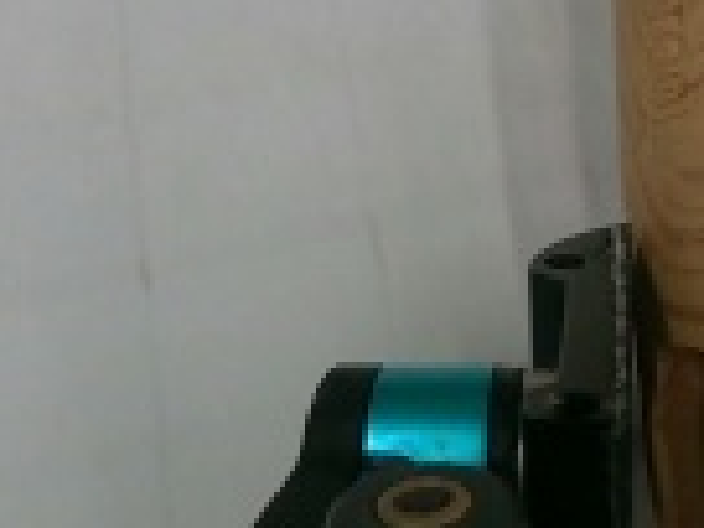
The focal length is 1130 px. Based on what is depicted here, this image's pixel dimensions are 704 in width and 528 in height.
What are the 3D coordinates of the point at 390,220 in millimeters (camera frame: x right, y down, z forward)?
(5, -5, 123)

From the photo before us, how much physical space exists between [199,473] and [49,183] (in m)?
0.038

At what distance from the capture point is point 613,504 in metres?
0.068

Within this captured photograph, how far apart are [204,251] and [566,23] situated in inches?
1.86

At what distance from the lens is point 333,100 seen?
0.130 metres

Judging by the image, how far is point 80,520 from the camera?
0.118m

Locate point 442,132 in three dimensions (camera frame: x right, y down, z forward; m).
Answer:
(0.010, -0.015, 0.125)

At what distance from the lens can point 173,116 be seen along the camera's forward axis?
0.438ft

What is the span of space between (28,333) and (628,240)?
0.066 metres

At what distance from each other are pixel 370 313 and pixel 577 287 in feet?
0.127

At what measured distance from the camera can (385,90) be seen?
5.08 inches

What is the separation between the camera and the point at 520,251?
0.118 metres

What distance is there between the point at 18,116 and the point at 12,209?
12 millimetres

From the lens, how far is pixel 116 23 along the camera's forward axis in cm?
14.0

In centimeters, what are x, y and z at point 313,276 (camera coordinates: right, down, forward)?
(-0.3, 0.1, 12.2)

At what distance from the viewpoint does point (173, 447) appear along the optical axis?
119 mm

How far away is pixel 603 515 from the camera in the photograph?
6.9cm

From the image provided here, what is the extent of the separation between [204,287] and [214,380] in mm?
10
